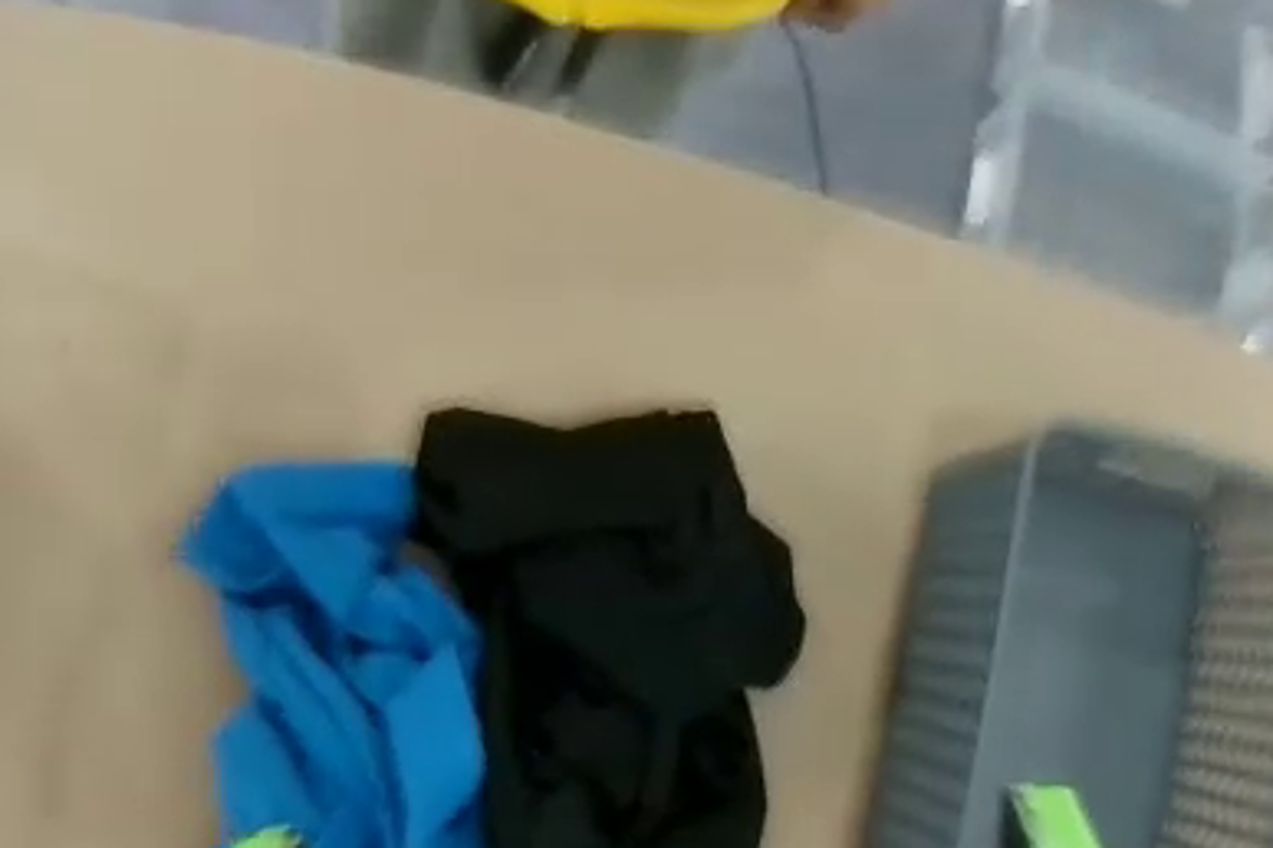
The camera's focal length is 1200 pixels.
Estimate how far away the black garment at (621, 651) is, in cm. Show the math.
Real size ≈ 15.3 cm
Edges: (482, 680), (801, 616)
Size in pixels = √((801 − 482)² + (680 − 616)²) = 325 px
Distance = focal length × real size ÷ size in pixels = 1200 × 15.3 ÷ 325 = 56.5 cm
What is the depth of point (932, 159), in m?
1.69
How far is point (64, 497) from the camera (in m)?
0.56
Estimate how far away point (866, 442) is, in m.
0.68
